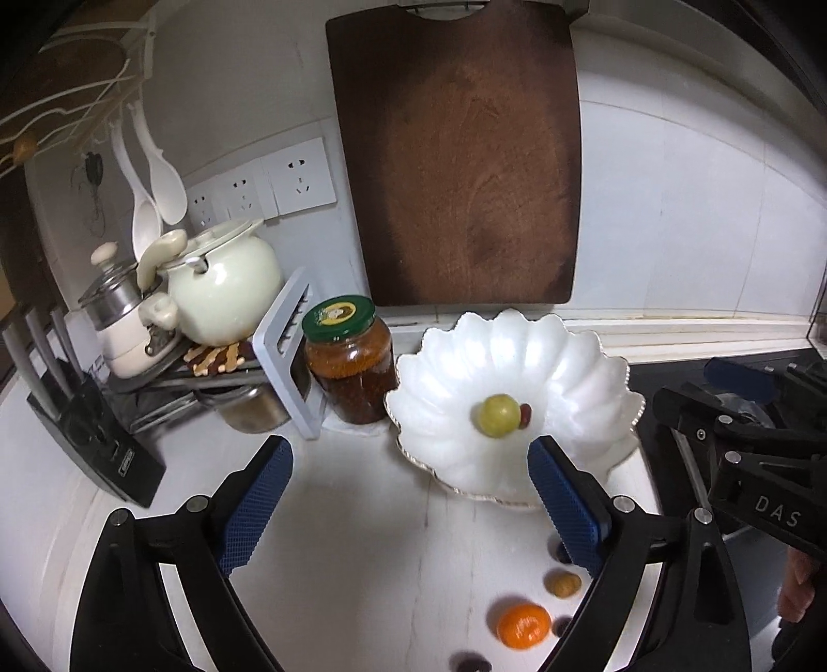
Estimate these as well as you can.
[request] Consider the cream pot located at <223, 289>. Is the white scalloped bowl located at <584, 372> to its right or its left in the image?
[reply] right
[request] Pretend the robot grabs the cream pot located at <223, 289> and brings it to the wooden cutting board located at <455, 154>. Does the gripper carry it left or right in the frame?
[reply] right
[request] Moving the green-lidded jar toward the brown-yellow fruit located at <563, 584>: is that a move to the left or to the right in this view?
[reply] right
